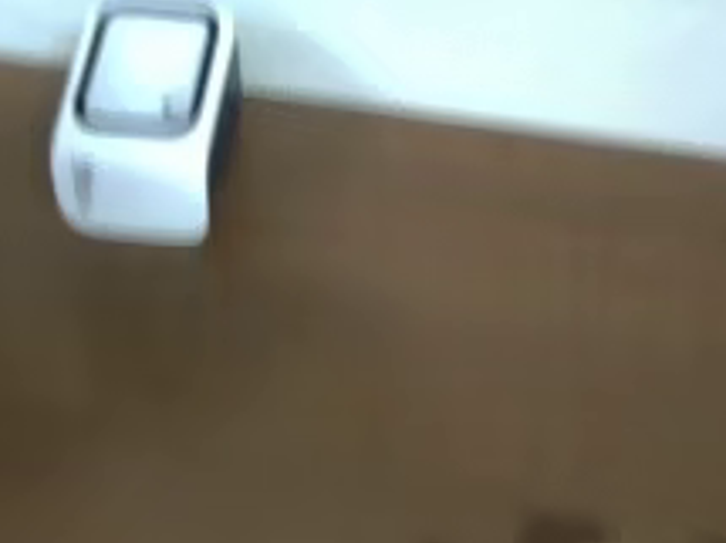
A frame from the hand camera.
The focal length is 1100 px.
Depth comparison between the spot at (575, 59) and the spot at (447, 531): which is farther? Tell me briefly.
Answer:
The farther one is the spot at (575, 59).
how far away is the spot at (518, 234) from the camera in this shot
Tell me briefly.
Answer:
25.0 inches or so.
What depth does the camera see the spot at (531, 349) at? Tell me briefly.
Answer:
The depth is 22.9 inches.
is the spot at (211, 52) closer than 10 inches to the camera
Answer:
no
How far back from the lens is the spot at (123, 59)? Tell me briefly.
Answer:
Estimated at 24.5 inches.
